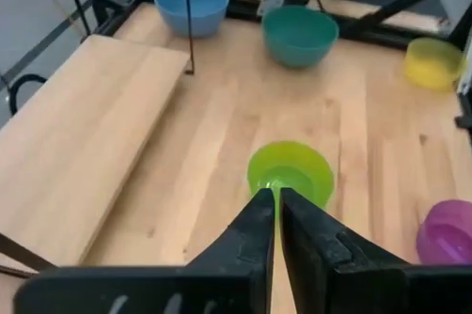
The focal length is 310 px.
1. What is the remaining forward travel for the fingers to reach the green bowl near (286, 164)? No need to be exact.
34 centimetres
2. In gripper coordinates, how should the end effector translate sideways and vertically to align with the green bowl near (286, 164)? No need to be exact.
4 centimetres to the right; 13 centimetres down
